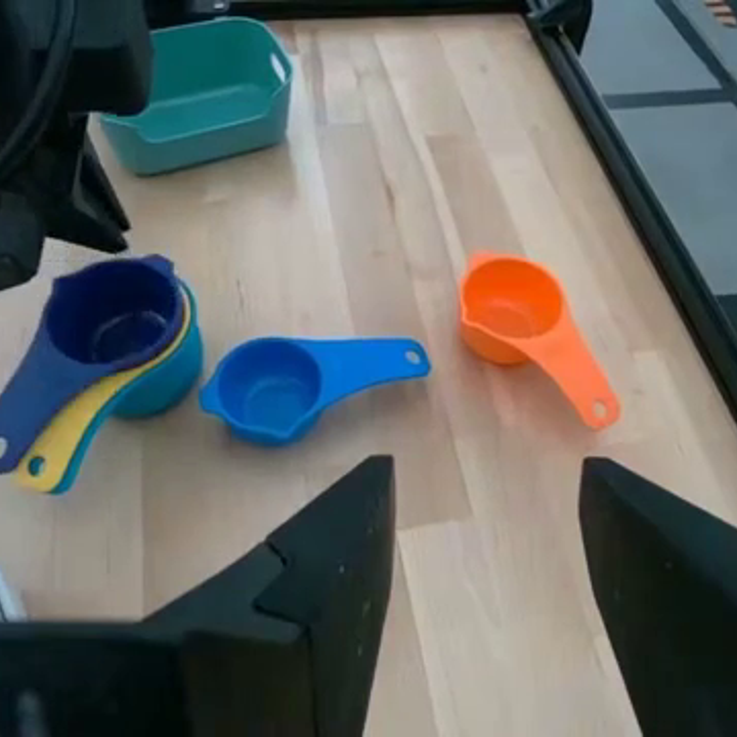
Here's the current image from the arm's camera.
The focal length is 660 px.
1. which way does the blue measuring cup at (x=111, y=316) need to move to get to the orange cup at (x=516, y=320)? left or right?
right
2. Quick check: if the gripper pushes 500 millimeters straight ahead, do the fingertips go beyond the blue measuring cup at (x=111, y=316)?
Yes.
